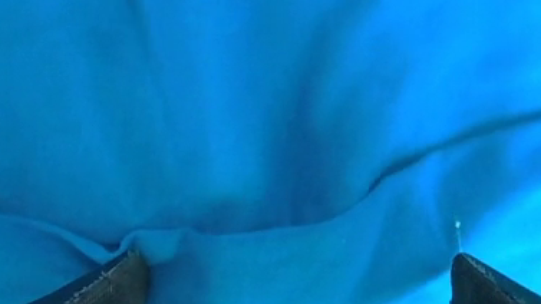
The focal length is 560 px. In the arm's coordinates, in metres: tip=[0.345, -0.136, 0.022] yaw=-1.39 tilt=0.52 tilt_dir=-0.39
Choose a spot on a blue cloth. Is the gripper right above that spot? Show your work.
Blue cloth: at (257, 66)
Spot straight below the gripper: (289, 262)
Offset right in the image ≈ -0.007 m
Offset up in the image ≈ 0.053 m
Image right, in the arm's axes = (cos(yaw), sin(yaw)) = (cos(-1.39), sin(-1.39)) = (0.180, -0.984)
Image up, in the arm's axes = (-sin(yaw), cos(yaw)) = (0.984, 0.180)
Move = offset right · image right + offset up · image up = -0.007 · (0.180, -0.984) + 0.053 · (0.984, 0.180) = (0.051, 0.016) m
Target = tip + move = (0.345, -0.136) + (0.051, 0.016) = (0.396, -0.120) m
Length of the move = √(0.051² + 0.016²) = 0.053 m
Lined up (within 0.02 m)? 0.053 ≥ 0.02, so no
